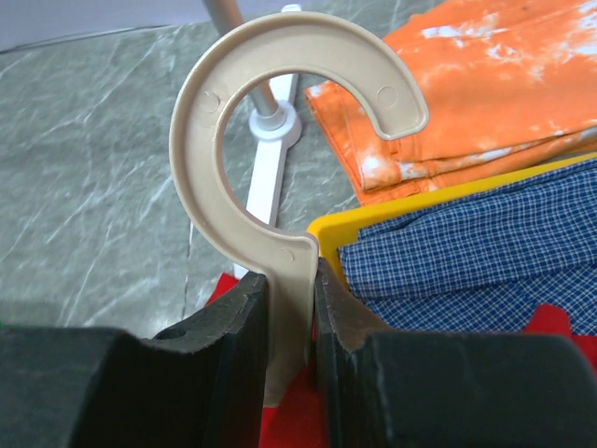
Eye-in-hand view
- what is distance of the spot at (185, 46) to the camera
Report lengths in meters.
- about 0.534 meters
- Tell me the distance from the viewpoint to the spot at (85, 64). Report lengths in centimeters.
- about 55.9 centimeters
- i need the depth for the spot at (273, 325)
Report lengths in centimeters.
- about 12.6 centimeters
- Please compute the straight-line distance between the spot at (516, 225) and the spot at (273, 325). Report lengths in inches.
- about 10.2 inches
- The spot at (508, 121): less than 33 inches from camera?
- yes
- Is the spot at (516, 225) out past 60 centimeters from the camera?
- no
